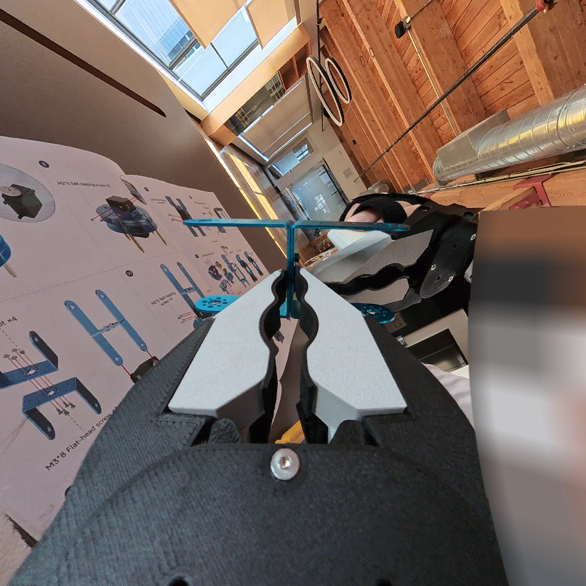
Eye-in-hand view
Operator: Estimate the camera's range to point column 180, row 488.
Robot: 47 millimetres.
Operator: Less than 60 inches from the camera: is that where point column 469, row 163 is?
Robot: No.
